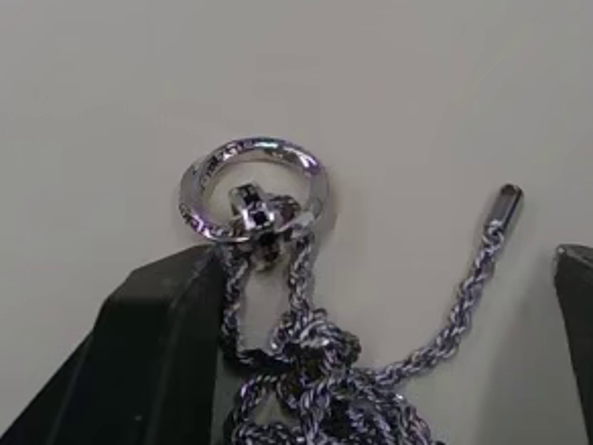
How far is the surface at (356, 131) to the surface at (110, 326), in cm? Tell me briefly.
Looks like 5.4 cm.
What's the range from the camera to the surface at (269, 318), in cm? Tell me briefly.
Approximately 10.2 cm.
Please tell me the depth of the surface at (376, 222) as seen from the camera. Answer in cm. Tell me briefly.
About 10.8 cm from the camera.
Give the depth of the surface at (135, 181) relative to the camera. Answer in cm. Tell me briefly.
Roughly 11.3 cm.
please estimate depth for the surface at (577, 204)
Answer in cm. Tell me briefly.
Looks like 10.7 cm.
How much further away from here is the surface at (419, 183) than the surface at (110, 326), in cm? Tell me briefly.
About 3.8 cm.
